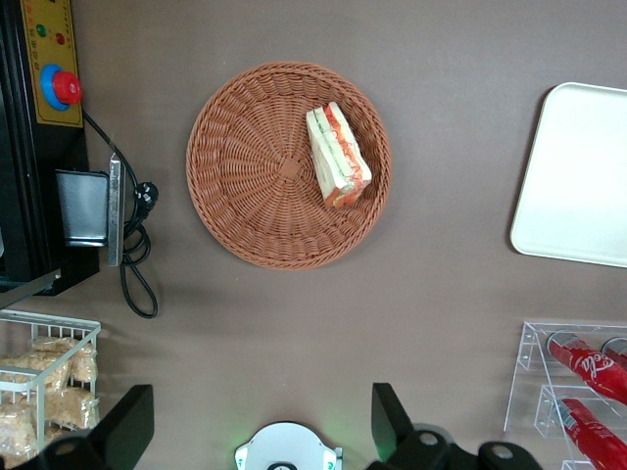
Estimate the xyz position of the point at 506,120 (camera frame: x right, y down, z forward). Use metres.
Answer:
(0.290, -0.181, 0.574)

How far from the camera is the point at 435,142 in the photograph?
582 mm

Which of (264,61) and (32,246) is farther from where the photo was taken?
(264,61)

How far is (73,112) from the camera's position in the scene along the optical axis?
0.539 meters

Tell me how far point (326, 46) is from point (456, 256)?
0.382 meters

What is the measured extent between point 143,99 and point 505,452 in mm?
623

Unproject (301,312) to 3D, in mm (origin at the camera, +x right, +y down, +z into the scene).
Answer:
(-25, 124, 646)

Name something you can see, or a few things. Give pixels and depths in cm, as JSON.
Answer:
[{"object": "sandwich", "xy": [338, 155], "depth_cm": 49.1}, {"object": "beige tray", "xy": [578, 176], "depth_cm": 59.0}, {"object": "round reddish-brown basket", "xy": [249, 170], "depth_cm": 57.6}]

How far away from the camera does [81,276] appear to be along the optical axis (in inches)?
22.60

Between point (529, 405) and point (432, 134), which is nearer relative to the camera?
point (432, 134)

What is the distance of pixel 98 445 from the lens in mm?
105

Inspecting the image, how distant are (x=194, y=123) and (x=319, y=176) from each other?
0.188m

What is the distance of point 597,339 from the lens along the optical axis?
2.153 ft

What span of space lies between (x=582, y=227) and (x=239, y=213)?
54.9 centimetres

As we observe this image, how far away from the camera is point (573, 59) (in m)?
0.553

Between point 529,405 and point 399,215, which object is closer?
point 399,215

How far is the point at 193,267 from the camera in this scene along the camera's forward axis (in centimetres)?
62.8

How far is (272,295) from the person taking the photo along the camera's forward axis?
0.639 meters
